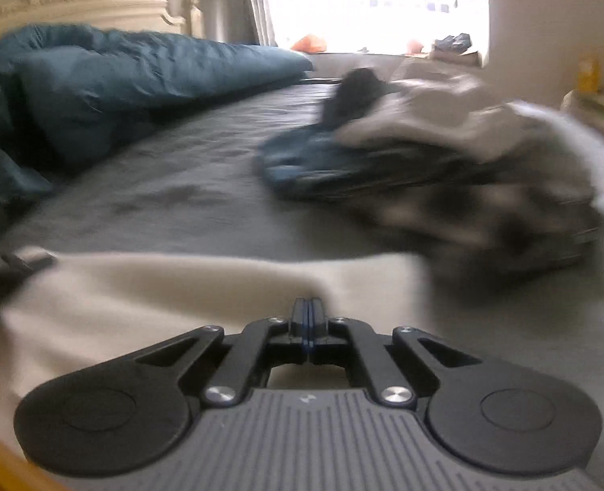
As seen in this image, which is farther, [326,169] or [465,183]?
[326,169]

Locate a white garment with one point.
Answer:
(174, 293)

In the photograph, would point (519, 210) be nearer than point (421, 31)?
Yes

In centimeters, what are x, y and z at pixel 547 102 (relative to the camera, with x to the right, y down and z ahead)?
(158.6, -92.1, 128.8)

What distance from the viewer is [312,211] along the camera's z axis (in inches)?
11.71

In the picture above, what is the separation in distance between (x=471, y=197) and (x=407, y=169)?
0.062 m

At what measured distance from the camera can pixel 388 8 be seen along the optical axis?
180.8 cm

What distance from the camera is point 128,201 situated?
0.373 metres

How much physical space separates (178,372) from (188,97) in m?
0.773

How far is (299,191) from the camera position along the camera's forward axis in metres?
0.314

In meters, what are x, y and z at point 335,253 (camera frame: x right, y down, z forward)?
(0.027, 0.007, 0.239)

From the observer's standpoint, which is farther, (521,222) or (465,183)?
(465,183)

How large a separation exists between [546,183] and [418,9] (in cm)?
256.8

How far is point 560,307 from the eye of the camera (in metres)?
0.155

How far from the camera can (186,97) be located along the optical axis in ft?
2.153

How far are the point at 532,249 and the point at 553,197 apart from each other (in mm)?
57

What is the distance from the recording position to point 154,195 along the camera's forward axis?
37.4cm

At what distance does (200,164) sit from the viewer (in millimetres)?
448
